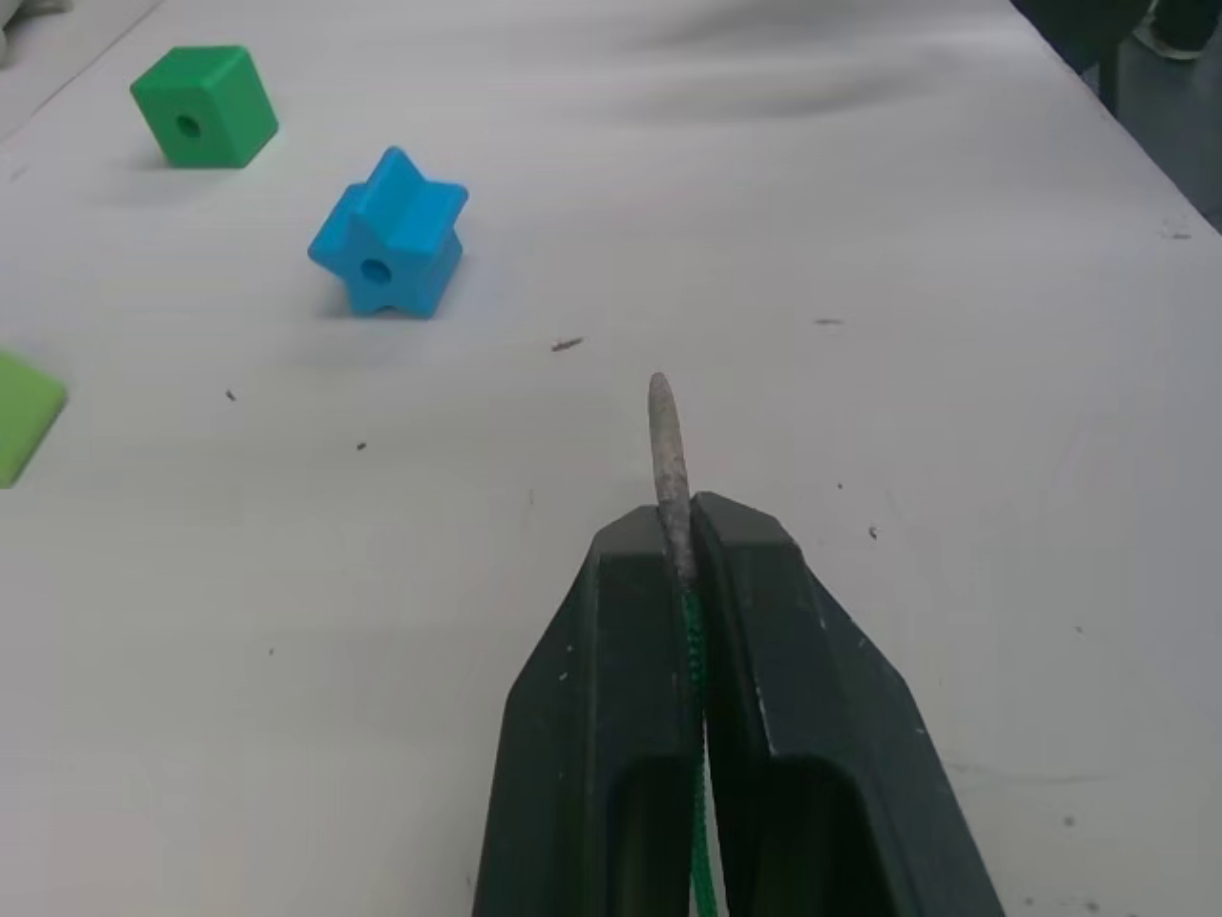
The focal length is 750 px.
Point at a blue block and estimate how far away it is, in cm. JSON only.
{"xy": [388, 239], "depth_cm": 17.1}
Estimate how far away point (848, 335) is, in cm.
17.1
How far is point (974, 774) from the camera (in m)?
0.105
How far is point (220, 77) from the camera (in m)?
0.228
